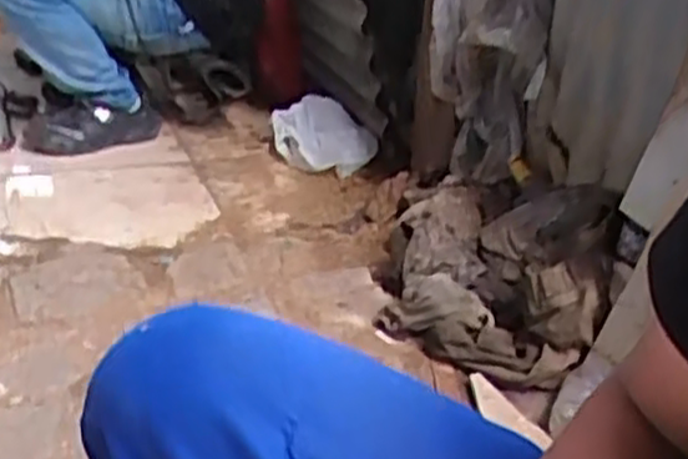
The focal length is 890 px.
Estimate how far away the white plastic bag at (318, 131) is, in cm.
187.1
